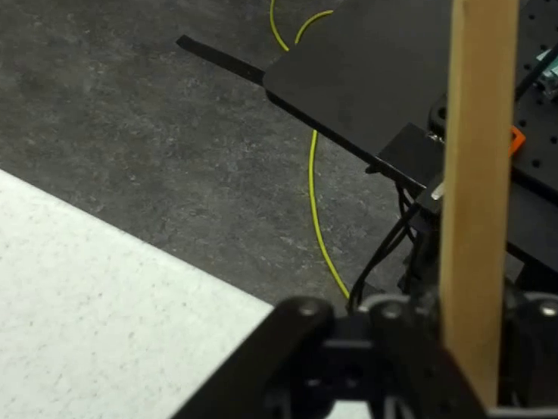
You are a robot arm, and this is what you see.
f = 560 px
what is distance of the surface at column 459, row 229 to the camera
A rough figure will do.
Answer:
I'd say 13 cm.
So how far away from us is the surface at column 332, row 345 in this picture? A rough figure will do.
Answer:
It's roughly 12 cm from the lens.
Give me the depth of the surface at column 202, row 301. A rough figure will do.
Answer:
30 cm or so.
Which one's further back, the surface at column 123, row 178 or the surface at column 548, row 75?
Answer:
The farther one is the surface at column 123, row 178.
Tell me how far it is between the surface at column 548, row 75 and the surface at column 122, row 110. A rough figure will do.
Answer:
Somewhere around 129 cm.
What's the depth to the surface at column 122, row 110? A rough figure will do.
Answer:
About 152 cm from the camera.
